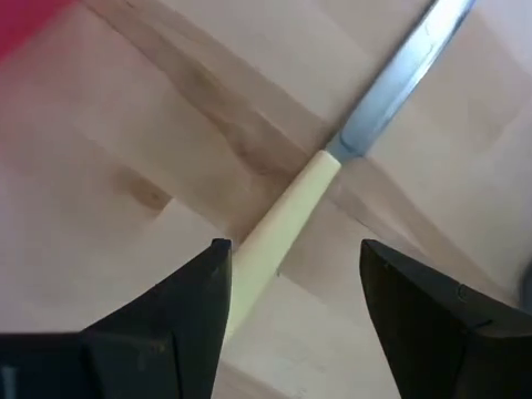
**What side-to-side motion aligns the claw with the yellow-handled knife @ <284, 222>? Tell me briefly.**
It's 0.5 cm left.

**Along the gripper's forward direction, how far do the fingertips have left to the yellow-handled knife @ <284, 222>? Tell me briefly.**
3.3 cm more.

